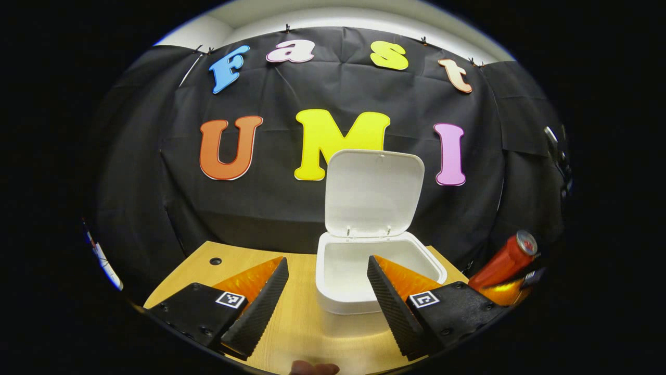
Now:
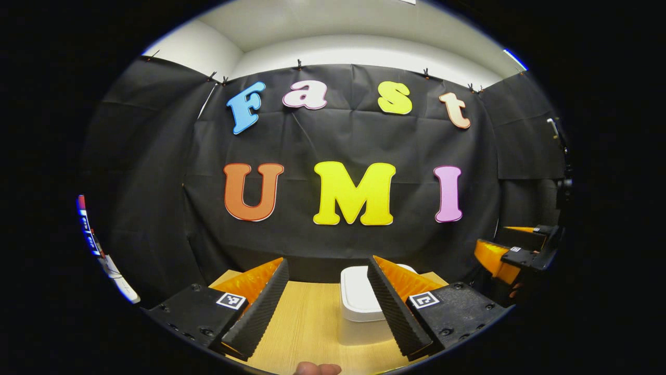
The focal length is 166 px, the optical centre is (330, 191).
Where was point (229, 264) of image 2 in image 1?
[206, 234]
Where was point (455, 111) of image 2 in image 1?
[455, 76]
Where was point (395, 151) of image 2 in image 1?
[390, 103]
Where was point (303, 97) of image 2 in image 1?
[288, 53]
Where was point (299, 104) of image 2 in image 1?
[283, 59]
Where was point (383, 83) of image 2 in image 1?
[376, 42]
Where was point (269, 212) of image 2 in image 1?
[246, 168]
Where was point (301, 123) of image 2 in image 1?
[284, 75]
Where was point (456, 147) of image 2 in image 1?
[457, 108]
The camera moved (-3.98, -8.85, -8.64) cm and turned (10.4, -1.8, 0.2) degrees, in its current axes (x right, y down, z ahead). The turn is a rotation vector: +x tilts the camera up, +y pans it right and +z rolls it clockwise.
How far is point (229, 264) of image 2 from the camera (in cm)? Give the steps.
Same point in image 1: (206, 234)
Lens distortion: too large to triangulate
Depth ≈ 63.8 cm
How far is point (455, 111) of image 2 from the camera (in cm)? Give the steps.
Same point in image 1: (455, 76)
Lens distortion: too large to triangulate
Depth ≈ 63.2 cm
